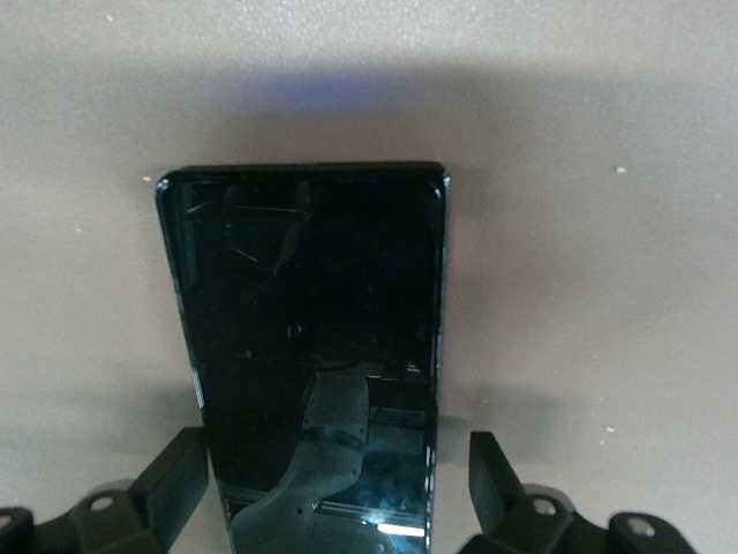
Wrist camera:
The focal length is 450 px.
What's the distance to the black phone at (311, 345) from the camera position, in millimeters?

around 122 millimeters

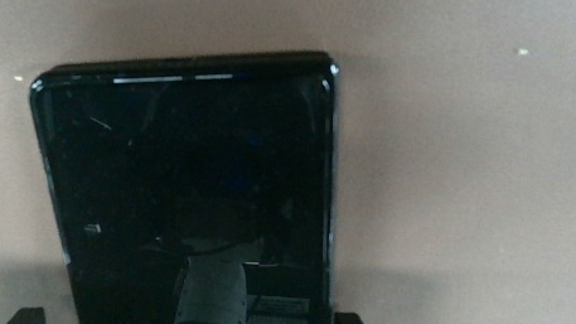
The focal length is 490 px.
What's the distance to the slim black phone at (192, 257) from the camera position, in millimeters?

around 125 millimeters

